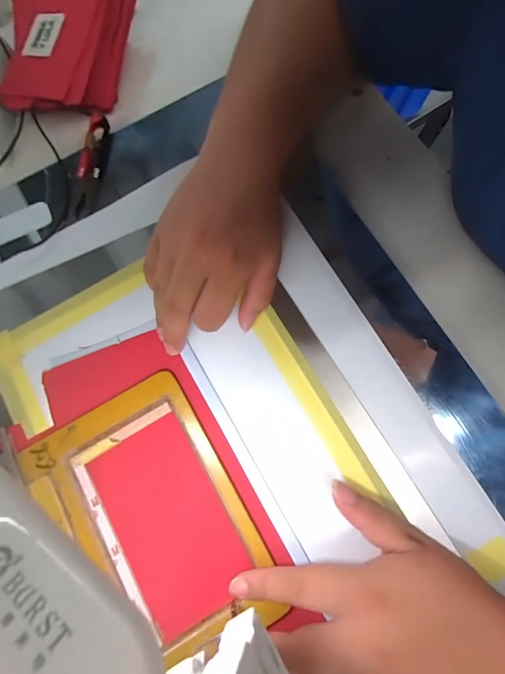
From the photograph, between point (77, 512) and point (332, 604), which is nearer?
point (332, 604)

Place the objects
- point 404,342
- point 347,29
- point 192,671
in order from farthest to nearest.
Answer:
point 404,342
point 347,29
point 192,671

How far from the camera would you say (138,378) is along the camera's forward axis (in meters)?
0.273

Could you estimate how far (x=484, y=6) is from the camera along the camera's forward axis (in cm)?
18.2

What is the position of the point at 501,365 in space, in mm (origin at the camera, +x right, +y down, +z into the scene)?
(211, 24, 283)

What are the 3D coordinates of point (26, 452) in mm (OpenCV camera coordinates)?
(-179, 91, 260)

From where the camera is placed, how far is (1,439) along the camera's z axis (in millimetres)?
257

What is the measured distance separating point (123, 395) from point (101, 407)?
0.065 feet

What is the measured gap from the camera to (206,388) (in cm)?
27.6

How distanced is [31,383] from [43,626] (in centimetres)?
24.6

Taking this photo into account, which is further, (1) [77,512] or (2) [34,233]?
(2) [34,233]

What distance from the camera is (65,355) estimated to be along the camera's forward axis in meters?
0.280

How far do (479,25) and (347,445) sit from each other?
0.922 ft

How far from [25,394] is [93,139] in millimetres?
248

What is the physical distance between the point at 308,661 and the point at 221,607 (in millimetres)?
69

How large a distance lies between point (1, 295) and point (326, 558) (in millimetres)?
348

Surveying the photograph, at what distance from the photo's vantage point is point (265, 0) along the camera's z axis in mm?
283

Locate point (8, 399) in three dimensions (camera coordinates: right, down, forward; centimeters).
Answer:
(-20.4, 5.3, 27.5)

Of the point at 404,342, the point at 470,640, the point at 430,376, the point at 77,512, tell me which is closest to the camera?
the point at 470,640

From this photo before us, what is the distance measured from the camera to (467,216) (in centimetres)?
27.4

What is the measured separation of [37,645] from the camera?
0.074 metres

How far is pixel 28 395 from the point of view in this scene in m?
0.275

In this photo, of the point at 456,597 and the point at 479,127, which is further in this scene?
the point at 479,127
